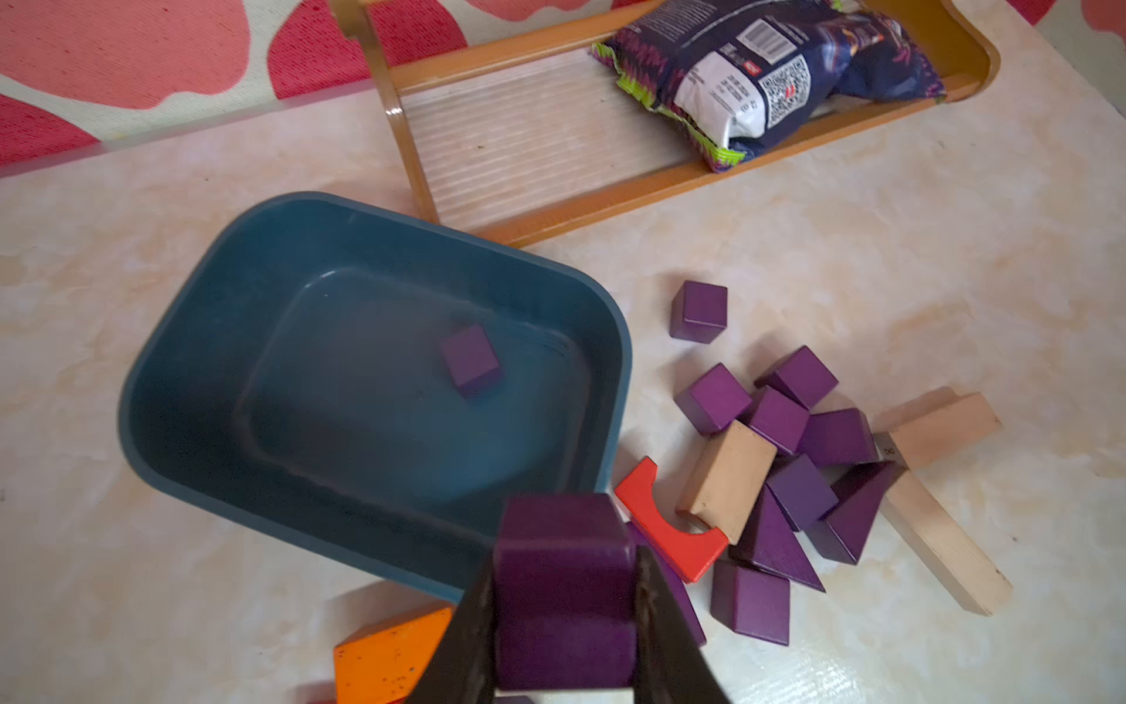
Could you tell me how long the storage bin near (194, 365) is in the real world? 24.4 cm
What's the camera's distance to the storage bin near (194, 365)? 22.3 cm
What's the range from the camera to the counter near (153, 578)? 22.5 cm
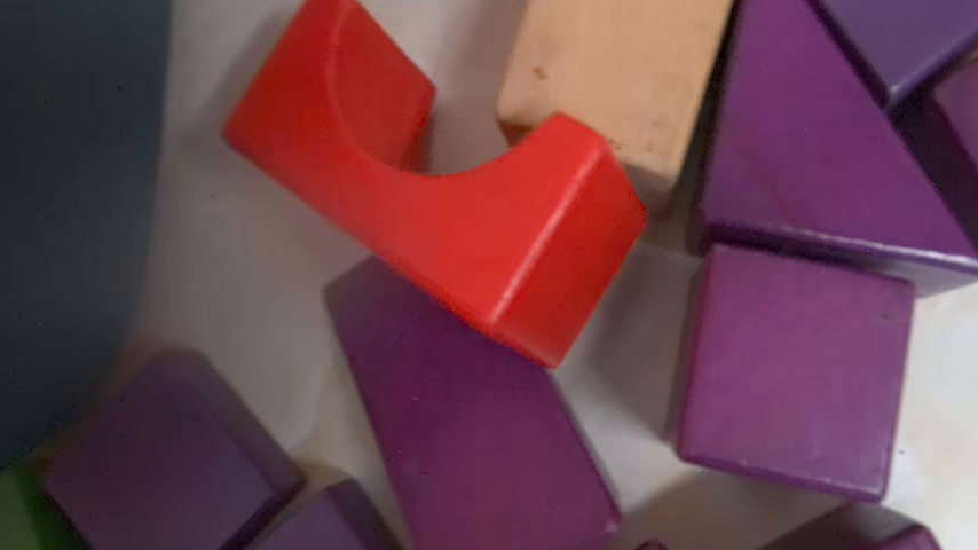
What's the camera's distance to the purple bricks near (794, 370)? 10.7 cm
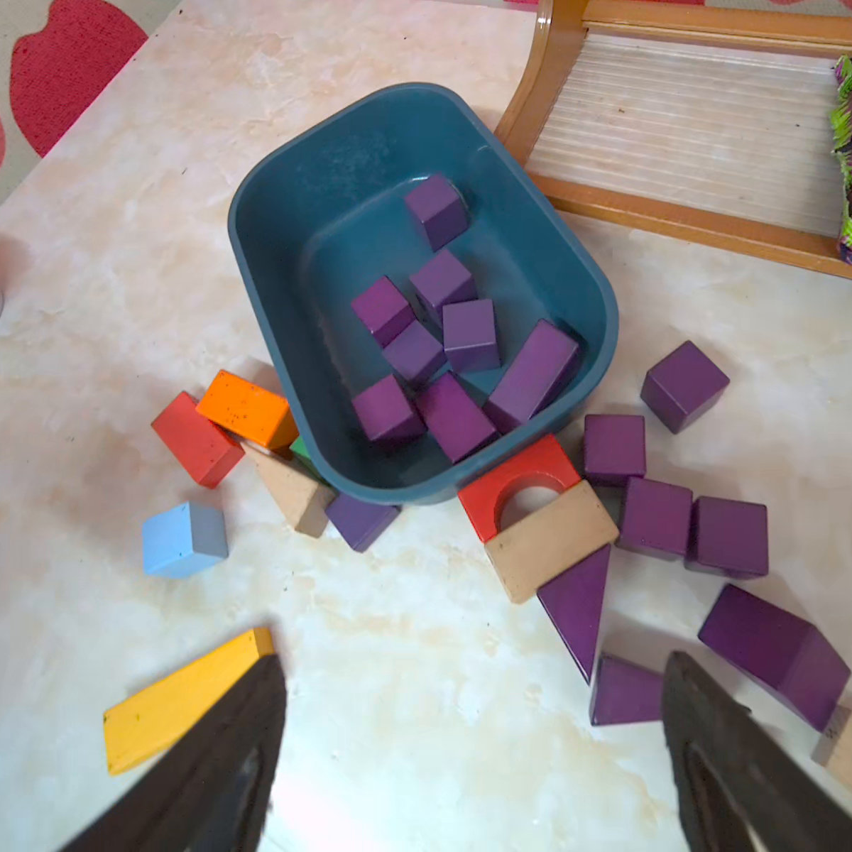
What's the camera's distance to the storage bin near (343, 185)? 34.6 cm
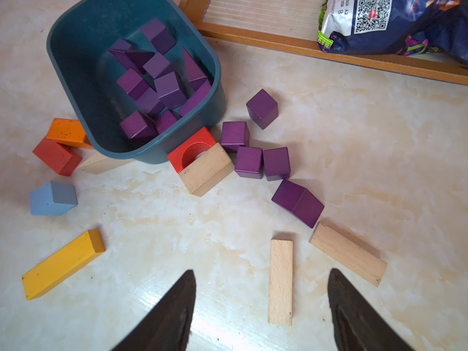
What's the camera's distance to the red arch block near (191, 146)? 24.0 cm
